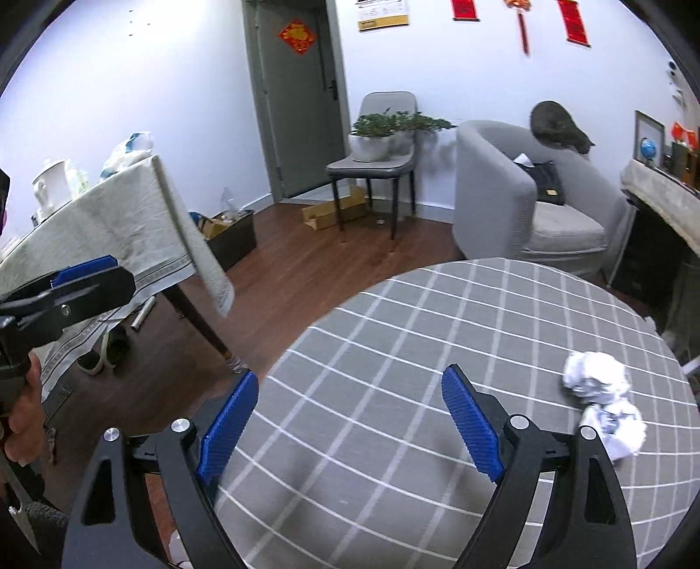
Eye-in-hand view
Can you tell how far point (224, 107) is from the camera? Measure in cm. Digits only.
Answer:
150.9
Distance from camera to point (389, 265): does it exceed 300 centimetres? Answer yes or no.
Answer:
No
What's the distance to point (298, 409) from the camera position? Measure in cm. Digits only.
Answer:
18.6
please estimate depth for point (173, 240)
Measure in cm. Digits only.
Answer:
47.8
